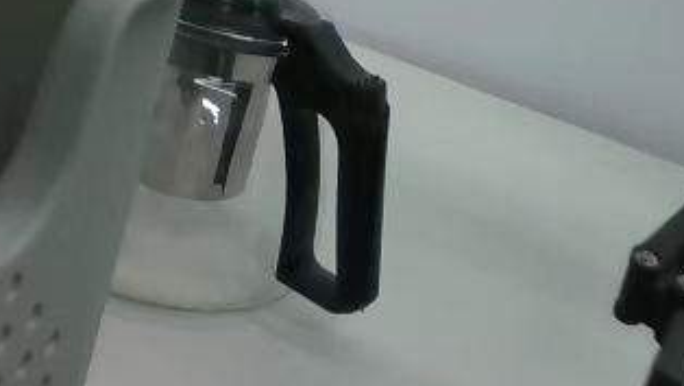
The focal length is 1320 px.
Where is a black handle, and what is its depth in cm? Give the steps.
Location: (319, 79)
Edges: (331, 24), (334, 312)
Size in pixels = √((334 - 331)² + (312 - 24)²) = 288 px
True size ≈ 10.9 cm
Depth = focal length × true size / size in pixels = 1320 × 10.9 / 288 = 50.0 cm
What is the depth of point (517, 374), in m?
0.538
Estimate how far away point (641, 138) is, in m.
0.893
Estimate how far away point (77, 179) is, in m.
0.227
